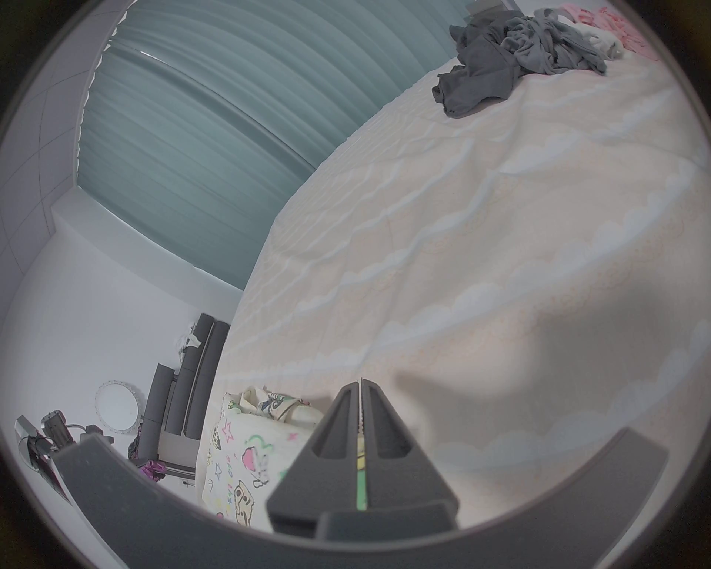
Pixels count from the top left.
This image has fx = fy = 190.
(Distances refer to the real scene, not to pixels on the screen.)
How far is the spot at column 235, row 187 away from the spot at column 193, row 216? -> Roughly 1.8 feet.
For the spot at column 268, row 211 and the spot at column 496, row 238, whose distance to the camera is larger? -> Looks like the spot at column 268, row 211.
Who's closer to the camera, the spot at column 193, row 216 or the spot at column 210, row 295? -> That's the spot at column 193, row 216.
